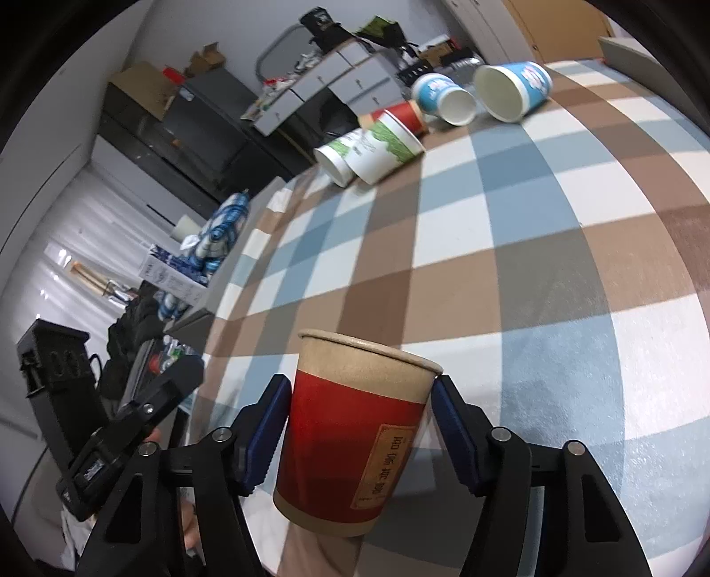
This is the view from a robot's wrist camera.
### The point at (392, 427) — depth? Tell me briefly.
About 9cm from the camera.

### Is it the point at (267, 285) or the point at (185, 183) that's farther from the camera? Answer in a sentence.
The point at (185, 183) is deeper.

### The point at (185, 183) and the point at (392, 427): distance? Tell me briefly.
Somewhere around 292cm.

### what is distance of the point at (153, 242) to the camera
Tell me briefly.
242cm or so.

### Is the point at (511, 237) more remote from the camera than the point at (247, 331)?
no

### depth from camera for the point at (217, 163)
Answer in a sentence.
The camera is 176cm from the point at (217, 163).

